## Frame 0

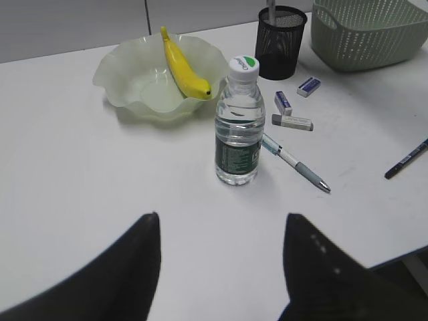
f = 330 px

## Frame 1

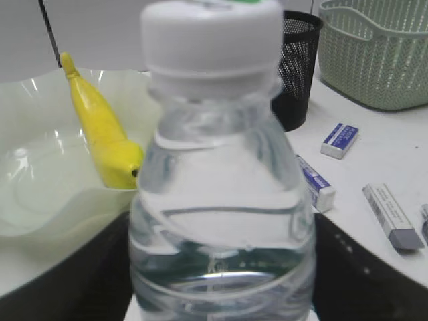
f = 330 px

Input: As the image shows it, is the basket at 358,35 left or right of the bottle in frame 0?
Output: Right
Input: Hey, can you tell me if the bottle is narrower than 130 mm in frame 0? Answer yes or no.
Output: Yes
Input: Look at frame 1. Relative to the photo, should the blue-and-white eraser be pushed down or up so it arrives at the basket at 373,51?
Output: Up
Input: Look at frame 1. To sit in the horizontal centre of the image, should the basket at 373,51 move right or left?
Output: Left
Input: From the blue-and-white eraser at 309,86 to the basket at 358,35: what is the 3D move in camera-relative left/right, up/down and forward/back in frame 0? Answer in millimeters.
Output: Right: 72 mm, up: 79 mm, back: 24 mm
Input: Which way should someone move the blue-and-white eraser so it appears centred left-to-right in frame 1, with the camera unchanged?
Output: Left
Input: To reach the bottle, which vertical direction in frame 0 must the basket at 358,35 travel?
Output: Down
